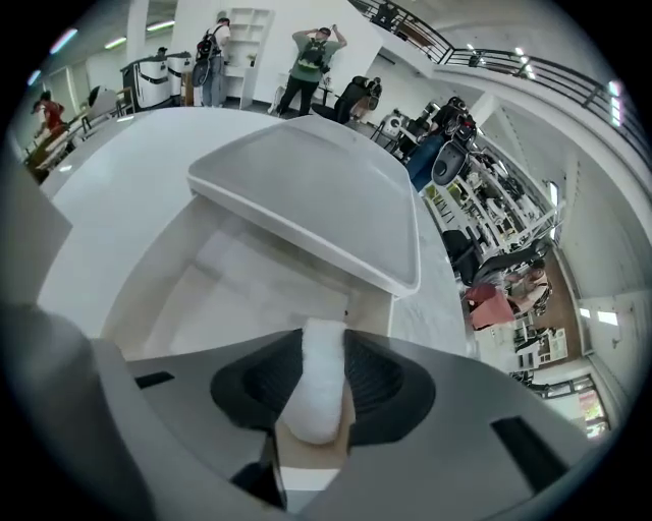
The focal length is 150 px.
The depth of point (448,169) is 1.110 m.
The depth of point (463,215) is 2.240 m.
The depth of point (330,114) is 1.808 m.
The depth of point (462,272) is 1.092 m.
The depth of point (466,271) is 1.063 m.
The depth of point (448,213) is 3.086 m.
